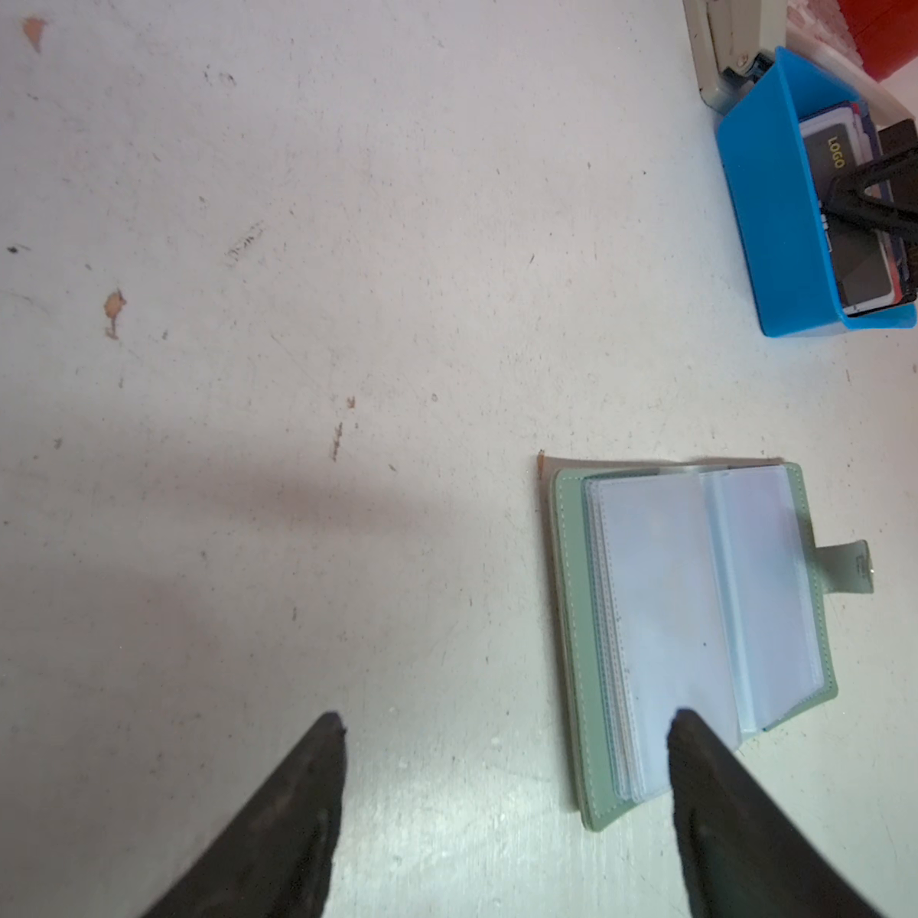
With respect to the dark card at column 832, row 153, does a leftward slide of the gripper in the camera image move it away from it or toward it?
away from it

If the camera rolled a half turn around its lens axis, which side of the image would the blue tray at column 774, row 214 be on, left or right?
left

